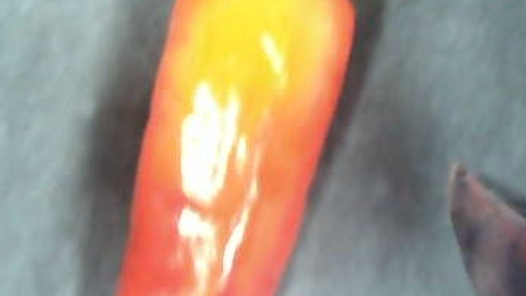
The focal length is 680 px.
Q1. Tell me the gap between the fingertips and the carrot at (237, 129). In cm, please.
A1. 1.3cm.

